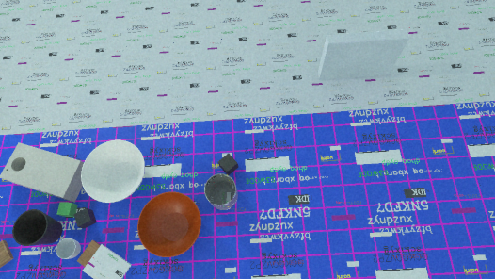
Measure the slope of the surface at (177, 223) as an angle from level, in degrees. 0
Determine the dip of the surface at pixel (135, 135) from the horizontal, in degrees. 0
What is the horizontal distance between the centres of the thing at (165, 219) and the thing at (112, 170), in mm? 195
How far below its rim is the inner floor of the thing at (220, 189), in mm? 63
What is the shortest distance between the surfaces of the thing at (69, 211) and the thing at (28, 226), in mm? 12
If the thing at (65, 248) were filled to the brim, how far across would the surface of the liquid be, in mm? 45
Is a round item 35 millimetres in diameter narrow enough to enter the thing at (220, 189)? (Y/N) Y
